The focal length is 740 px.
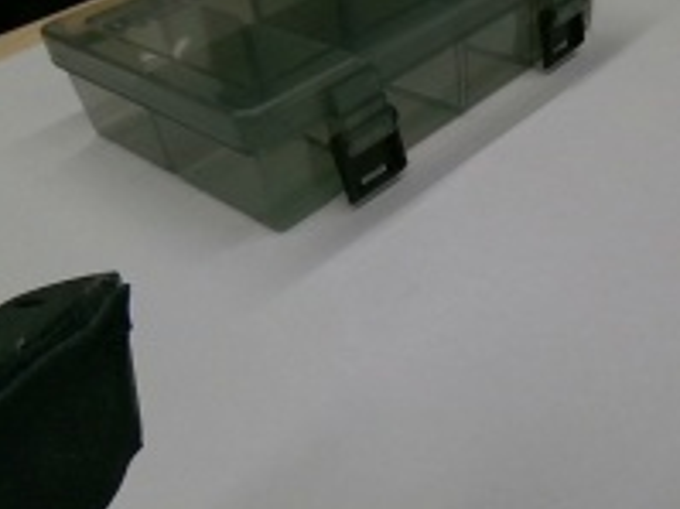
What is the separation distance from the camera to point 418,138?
284 millimetres

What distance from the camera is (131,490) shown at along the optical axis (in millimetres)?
185

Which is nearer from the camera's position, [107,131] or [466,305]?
[466,305]

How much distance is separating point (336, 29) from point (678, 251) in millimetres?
172

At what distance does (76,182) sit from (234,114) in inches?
4.17

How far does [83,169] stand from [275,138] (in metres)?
0.115

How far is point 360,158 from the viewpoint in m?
0.255

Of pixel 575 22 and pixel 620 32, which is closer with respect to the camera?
pixel 575 22

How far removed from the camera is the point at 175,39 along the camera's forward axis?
324 millimetres

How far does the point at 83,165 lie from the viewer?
315 mm

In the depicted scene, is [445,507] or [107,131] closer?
[445,507]

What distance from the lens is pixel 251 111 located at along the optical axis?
0.746 feet

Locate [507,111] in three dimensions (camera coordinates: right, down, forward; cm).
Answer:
(6.8, -5.8, 29.5)

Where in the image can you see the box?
(336, 42)

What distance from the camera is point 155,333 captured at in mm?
229

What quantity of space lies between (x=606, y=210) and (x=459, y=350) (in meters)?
0.077

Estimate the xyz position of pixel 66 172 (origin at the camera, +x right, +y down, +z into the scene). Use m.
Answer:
(-0.107, -0.032, 0.314)

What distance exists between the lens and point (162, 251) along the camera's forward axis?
26.0cm
